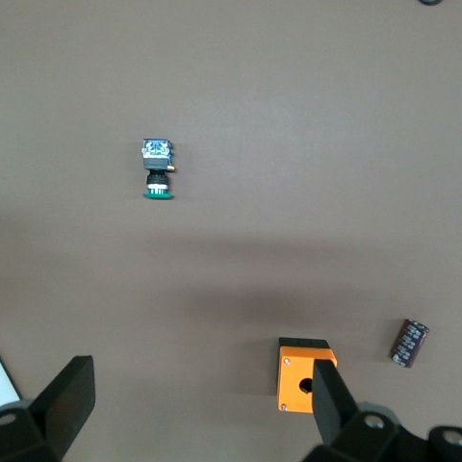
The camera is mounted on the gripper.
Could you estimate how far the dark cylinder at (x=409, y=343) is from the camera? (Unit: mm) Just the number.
512
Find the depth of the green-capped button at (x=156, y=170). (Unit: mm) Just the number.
499
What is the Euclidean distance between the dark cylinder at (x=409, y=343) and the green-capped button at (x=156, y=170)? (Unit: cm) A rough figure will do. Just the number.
42
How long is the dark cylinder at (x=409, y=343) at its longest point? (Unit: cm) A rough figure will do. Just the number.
6
